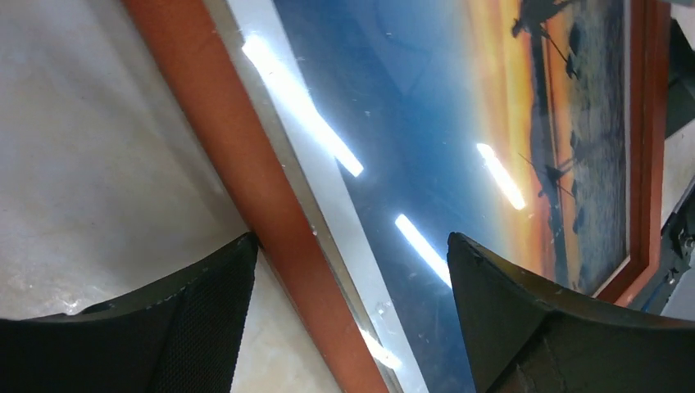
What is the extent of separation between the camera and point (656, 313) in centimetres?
46.2

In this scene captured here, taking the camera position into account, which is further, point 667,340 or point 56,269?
point 56,269

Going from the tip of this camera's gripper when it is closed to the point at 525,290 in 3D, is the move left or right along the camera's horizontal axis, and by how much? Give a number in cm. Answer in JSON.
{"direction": "right", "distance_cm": 4.2}

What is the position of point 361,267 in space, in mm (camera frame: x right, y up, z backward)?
(4, -37, -186)

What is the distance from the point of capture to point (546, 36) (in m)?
0.23

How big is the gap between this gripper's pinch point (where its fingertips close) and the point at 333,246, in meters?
0.03

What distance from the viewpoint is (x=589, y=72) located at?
0.853ft

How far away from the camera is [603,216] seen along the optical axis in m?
0.32

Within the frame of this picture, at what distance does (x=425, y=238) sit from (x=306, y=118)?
0.330 ft

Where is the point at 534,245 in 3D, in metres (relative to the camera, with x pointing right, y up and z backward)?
(0.138, -0.037, -0.268)

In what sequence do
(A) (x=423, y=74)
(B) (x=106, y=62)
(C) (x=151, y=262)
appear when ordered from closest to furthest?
(B) (x=106, y=62)
(C) (x=151, y=262)
(A) (x=423, y=74)

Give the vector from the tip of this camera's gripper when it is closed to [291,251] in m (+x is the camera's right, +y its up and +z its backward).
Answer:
(-0.028, -0.006, -0.010)

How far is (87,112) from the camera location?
117 mm

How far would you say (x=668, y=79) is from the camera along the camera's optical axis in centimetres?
29.3

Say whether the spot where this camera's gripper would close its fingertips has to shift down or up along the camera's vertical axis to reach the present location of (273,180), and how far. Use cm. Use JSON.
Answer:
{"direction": "up", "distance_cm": 2.6}

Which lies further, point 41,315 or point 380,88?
point 380,88

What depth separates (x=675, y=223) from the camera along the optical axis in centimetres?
43.5

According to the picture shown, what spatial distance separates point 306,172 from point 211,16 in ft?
0.23

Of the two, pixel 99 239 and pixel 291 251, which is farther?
pixel 291 251

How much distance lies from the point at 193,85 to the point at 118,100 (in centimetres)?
2.5

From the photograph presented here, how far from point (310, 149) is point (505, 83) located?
13.4 cm

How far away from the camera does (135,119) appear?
0.12 m

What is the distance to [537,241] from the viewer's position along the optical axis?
269 millimetres

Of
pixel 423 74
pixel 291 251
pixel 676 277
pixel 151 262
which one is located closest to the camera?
pixel 151 262

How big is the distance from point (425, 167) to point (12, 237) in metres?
0.17

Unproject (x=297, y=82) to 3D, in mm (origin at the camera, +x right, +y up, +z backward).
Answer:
(-23, 48, -148)

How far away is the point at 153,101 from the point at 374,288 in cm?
13.6
